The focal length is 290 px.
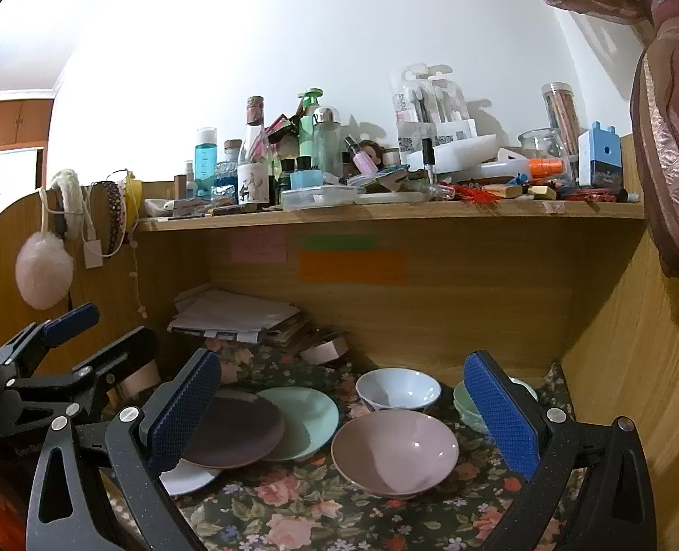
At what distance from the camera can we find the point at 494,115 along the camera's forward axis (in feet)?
1.27

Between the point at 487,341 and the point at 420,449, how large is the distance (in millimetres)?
238

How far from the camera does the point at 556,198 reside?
0.720 ft

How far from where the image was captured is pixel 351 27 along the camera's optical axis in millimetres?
426

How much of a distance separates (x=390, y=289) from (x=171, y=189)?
50.1 cm

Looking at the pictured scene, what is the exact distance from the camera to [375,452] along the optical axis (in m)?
0.35

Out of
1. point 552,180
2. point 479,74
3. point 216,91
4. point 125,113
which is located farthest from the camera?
point 125,113

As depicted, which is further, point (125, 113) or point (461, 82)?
point (125, 113)

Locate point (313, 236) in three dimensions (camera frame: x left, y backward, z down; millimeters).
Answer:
(50, -549, -75)

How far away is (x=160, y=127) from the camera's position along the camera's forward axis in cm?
65.8

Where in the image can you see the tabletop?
[302,534]

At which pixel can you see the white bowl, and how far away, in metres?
(399, 389), 0.503 metres

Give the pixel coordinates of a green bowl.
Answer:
(467, 408)

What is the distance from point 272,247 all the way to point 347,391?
1.057 ft

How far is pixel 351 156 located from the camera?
1.312 feet

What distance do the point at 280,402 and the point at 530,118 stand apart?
26.49 inches

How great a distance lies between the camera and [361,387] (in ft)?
1.56

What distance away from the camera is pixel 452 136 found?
1.233 feet

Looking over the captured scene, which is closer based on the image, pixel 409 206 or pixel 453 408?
pixel 409 206

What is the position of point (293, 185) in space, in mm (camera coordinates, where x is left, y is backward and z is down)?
(49, -295, -96)

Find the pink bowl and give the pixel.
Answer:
(394, 450)
